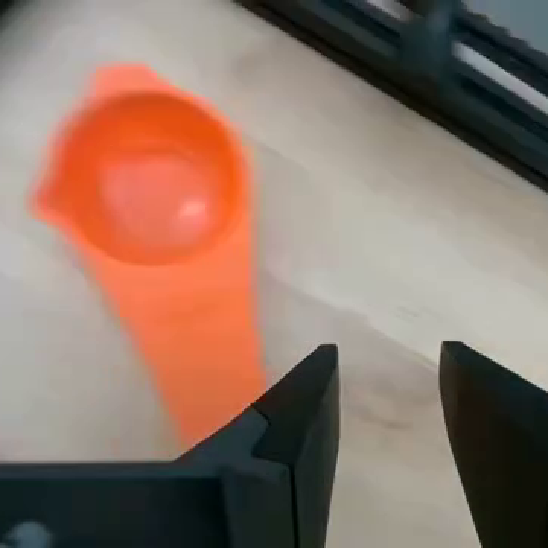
[request] Looking at this photo, is the black frame rail seen at (395, 50) or the orange measuring cup seen at (145, 191) farther from where the picture was taken?
[reply] black frame rail
[request] From this photo, how wide is the orange measuring cup seen at (145, 191), in millimeters?
[reply] 55
[request] What's your best estimate of how long the orange measuring cup seen at (145, 191) is, in millimeters?
[reply] 106
[request] Let me check the distance from the black frame rail seen at (395, 50) to the orange measuring cup seen at (145, 191). In millimeters, please.
[reply] 112
